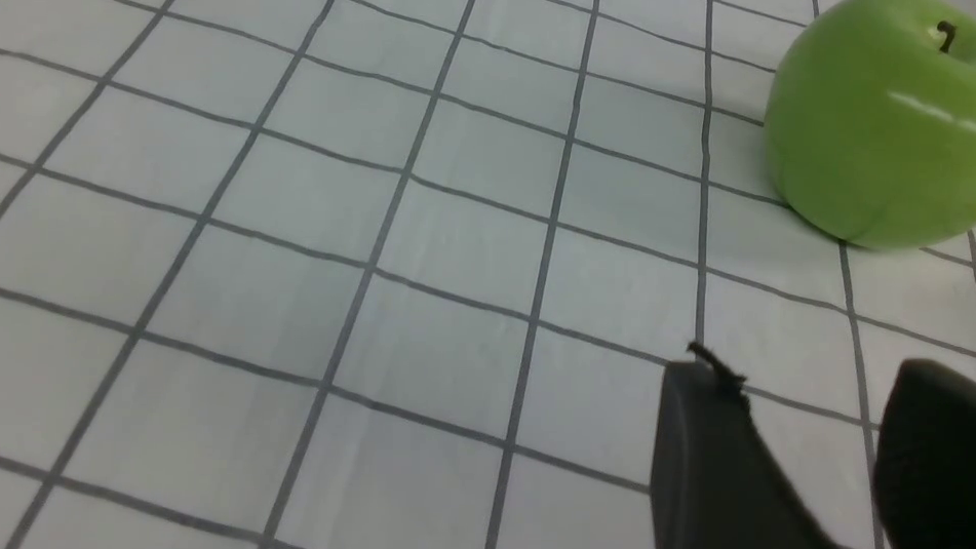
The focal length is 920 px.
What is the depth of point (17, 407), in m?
0.21
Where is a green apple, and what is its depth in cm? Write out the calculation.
Location: (905, 108)
Endpoints: (840, 237), (960, 12)
Size in the image = sqrt((960 - 840)^2 + (237 - 12)^2) = 255 px
Actual size ≈ 7.7 cm
Distance from the camera = focal length * actual size / size in the image = 920 * 7.7 / 255 = 27.8 cm
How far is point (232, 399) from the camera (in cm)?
22.4
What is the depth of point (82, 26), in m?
0.30
